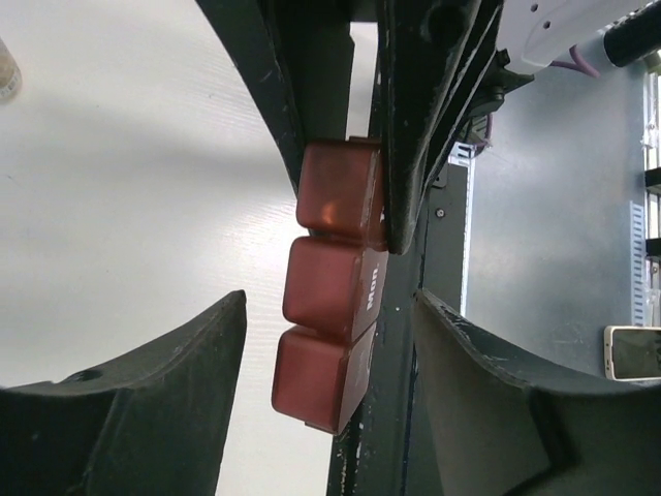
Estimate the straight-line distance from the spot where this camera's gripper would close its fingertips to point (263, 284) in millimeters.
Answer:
259

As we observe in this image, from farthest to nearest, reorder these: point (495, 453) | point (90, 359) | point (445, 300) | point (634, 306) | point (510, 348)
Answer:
point (634, 306), point (445, 300), point (90, 359), point (510, 348), point (495, 453)

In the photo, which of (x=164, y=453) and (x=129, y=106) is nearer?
(x=164, y=453)

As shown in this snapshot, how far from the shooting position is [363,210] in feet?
0.379

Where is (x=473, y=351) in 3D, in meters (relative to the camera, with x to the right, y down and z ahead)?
(0.031, 0.022, 0.088)

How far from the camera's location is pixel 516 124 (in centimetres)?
57.0

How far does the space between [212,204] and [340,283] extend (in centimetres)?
29.9

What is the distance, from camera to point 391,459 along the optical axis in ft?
1.417

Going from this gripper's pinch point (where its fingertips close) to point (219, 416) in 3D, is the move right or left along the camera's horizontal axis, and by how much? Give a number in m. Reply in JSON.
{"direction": "left", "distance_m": 0.032}

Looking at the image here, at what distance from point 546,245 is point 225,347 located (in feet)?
1.824

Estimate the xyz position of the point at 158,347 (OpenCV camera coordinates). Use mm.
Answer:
(-42, 23, 95)

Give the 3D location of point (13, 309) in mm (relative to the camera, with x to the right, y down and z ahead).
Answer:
(-253, 46, 316)

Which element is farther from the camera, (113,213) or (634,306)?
(634,306)

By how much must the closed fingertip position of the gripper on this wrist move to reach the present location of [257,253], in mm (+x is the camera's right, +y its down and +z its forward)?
(-74, -15, 251)

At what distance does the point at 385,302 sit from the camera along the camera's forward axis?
45.1 cm

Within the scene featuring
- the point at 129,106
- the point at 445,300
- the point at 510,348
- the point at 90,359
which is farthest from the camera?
the point at 445,300

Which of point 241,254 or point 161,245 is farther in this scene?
point 241,254

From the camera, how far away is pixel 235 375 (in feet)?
0.450

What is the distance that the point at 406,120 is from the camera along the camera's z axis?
0.334 ft

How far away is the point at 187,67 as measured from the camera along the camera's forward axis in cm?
39.2

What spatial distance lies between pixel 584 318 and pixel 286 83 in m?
0.623

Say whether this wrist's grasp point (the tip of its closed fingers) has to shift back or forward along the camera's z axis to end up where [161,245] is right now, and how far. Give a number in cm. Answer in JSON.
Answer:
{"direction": "forward", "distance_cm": 21.6}

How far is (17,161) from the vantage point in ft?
1.074

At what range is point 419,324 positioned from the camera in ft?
0.427

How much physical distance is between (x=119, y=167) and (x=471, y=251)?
0.403m

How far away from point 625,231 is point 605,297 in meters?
0.122

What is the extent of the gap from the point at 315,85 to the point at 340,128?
0.096 feet
